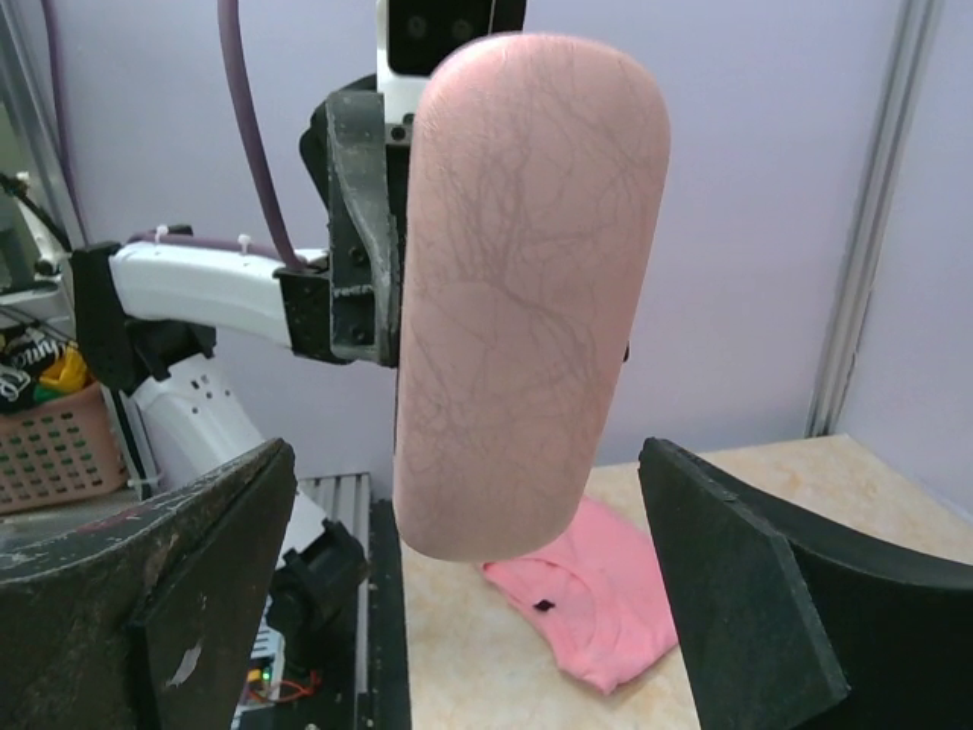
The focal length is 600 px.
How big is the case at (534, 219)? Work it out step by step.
Physical size ≈ 14.4 cm
Opposite edges: (511, 557), (548, 35)
Apparent size = √((548 - 511)² + (557 - 35)²) = 523 px
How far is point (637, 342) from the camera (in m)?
0.866
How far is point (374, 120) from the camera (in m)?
0.215
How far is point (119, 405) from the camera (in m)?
0.761
